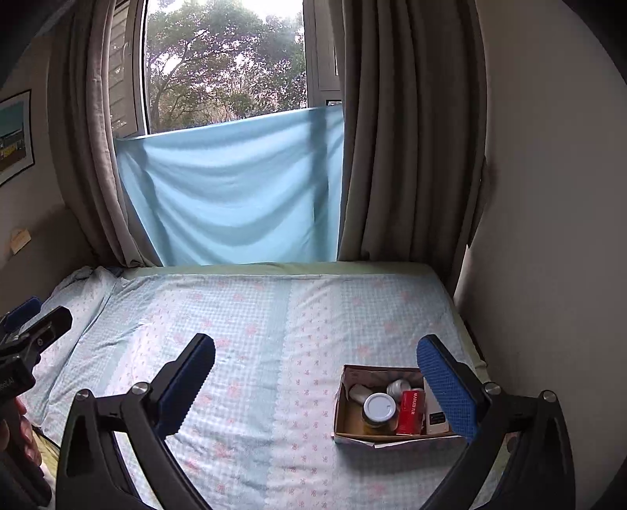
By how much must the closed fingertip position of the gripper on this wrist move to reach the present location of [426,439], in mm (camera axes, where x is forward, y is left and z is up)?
(229, -228, -312)

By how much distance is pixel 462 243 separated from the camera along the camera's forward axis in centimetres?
86.1

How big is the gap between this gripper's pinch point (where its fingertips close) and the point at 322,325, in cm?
63.6

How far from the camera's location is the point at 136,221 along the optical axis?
1069mm

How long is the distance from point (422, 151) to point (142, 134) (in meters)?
1.33

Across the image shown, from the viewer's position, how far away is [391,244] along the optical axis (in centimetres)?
100.1

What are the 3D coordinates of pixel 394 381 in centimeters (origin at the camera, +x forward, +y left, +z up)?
(52.8, -20.0, -28.0)

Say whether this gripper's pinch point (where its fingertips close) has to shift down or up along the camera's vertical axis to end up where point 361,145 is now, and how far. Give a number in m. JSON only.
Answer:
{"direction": "up", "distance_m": 0.461}

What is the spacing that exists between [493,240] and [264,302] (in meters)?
0.88

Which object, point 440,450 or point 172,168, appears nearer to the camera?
point 440,450

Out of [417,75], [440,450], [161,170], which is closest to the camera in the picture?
[440,450]

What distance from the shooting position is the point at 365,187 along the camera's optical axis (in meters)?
0.84

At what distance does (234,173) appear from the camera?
1.02 m

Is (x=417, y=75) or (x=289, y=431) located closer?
(x=289, y=431)

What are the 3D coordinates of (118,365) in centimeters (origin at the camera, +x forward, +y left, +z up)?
(58.9, 68.9, -34.4)

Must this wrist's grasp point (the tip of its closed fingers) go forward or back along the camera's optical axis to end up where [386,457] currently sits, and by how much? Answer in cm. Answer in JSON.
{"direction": "forward", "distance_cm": 27.6}

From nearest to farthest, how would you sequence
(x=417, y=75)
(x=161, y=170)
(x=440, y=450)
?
(x=440, y=450) < (x=417, y=75) < (x=161, y=170)

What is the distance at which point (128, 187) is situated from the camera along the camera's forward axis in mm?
986

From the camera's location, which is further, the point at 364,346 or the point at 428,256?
the point at 428,256

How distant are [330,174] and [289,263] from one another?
0.43 metres

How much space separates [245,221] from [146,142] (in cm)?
71.3

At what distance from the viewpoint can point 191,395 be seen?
0.271ft

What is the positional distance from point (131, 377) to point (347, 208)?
100.0 cm

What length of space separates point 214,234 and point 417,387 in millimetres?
1152

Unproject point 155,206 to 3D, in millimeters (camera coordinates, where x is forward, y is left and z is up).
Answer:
(1099, 882, 347)

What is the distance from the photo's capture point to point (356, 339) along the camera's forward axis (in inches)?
27.40

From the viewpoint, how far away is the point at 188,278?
0.95 m
